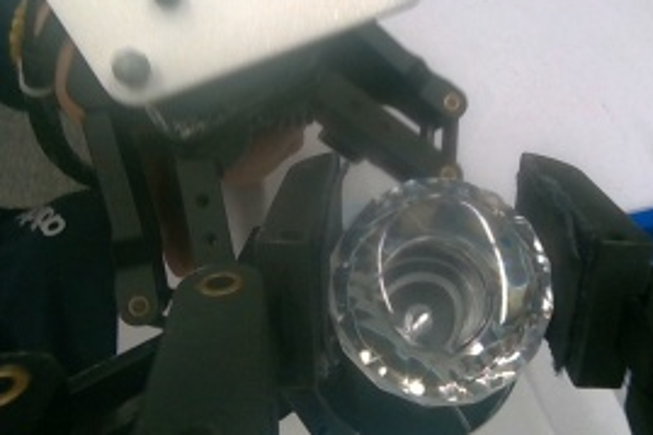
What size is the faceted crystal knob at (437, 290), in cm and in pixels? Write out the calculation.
True size ≈ 3.3 cm
Endpoints: (361, 213), (517, 370)
Size in the image = √((517 - 361)² + (370 - 213)²) = 221 px
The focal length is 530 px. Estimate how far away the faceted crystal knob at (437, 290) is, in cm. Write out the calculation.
Depth = focal length × true size / size in the image = 530 × 3.3 / 221 = 7.9 cm
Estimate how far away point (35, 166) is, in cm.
104.8
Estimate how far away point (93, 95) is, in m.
0.13
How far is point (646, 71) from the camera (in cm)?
32.3
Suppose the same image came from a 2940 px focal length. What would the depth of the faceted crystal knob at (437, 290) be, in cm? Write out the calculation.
Depth = focal length × true size / size in the image = 2940 × 3.3 / 221 = 43.9 cm
